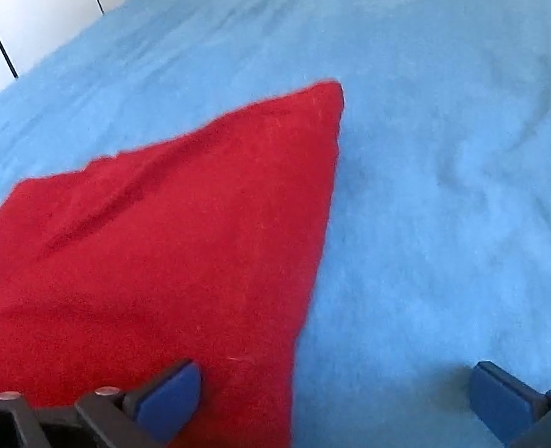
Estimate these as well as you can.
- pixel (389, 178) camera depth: 8.0in
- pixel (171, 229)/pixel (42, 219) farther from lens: Pixel (42, 219)
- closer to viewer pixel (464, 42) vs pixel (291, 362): Pixel (291, 362)
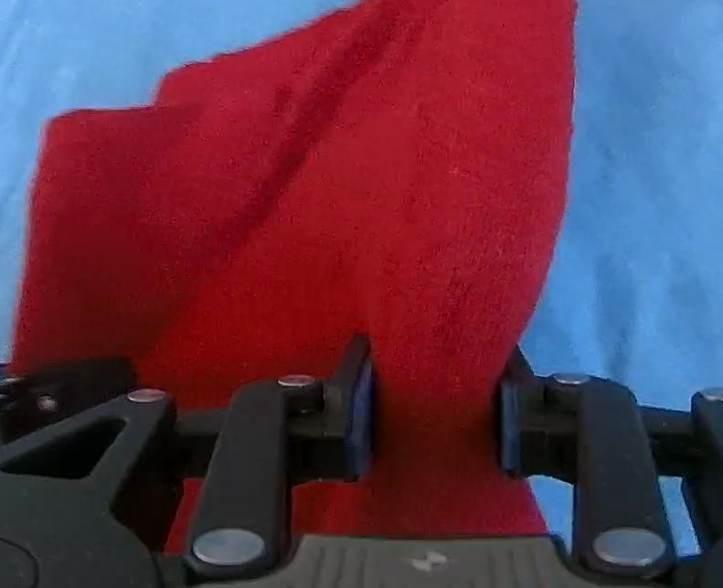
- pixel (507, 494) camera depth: 4.8in
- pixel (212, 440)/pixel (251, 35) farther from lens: Pixel (251, 35)
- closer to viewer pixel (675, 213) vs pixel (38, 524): Pixel (38, 524)
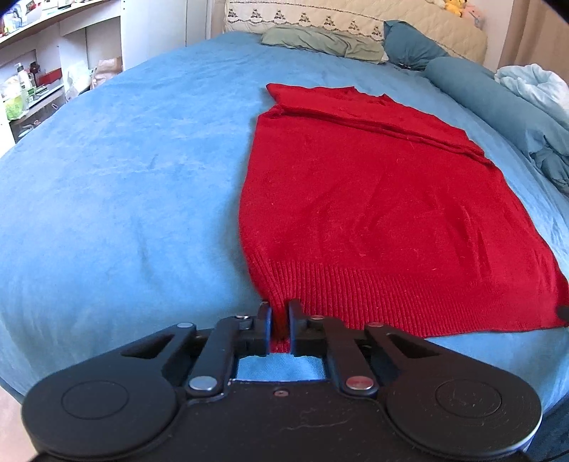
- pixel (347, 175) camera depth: 10.8in
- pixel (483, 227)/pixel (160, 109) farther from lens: Pixel (160, 109)
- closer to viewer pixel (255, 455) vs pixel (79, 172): Pixel (255, 455)
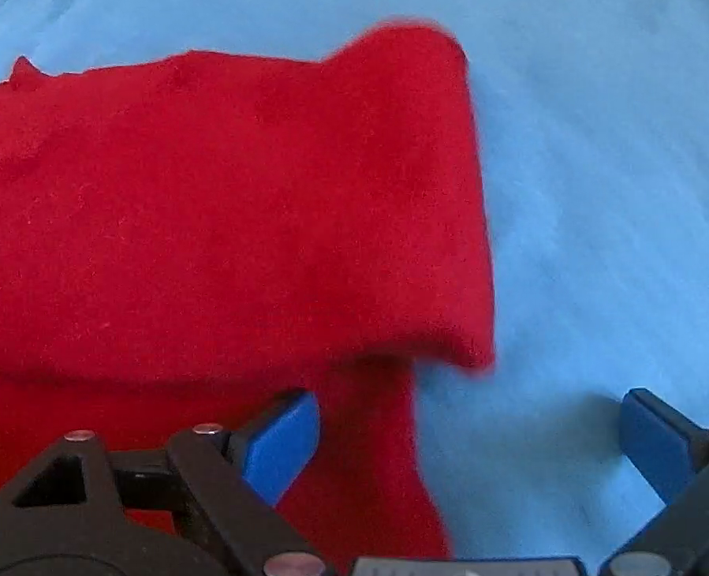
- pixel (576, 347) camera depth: 6.0in
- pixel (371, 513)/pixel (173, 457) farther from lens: Pixel (371, 513)
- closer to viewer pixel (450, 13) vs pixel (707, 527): Pixel (707, 527)
